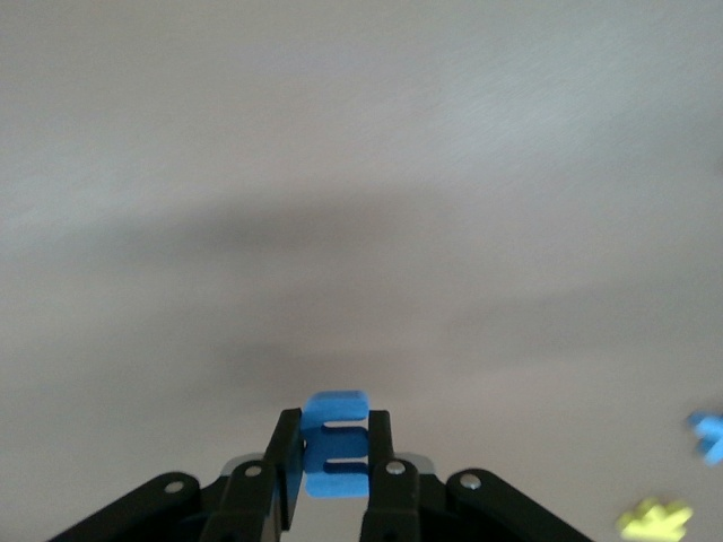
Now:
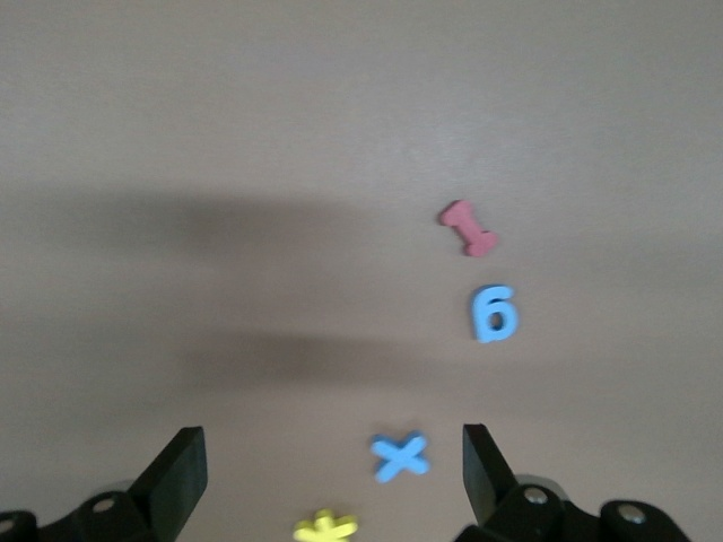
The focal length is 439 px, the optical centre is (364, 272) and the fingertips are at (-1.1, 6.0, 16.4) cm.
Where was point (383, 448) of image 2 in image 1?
[710, 425]
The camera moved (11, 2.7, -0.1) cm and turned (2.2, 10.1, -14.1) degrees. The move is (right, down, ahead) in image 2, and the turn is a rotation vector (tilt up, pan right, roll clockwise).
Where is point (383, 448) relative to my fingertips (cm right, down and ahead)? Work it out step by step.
Same point in image 1: (710, 425)
Lens distortion: small
Corrected for the turn = (710, 425) rotated by (-2.2, -10.1, 14.1) degrees = (561, 491)
Parallax in x = 561 - 383 = 178 px
Pixels from centre = 561 - 364 = 197 px
Depth = (focal length · move right - pixels from centre · move ahead) / parallax = (439 · 11 - 197 · (-0.1)) / 178 = (4829 - (-19.7)) / 178 = 4848.7 / 178 = 27.2 cm
Right of the camera = (x - centre x) · depth / focal length = (383 - 364) · 27.2 / 439 = 1.2 cm
Down from the camera = (y - centre y) · depth / focal length = (448 - 272) · 27.2 / 439 = 10.9 cm
Offset = (right, down, depth) - fingertips = (1.2, 10.9, 27.2) - (-1.1, 6.0, 16.4) = (2.3, 4.9, 10.8) cm
Between the fingers? no
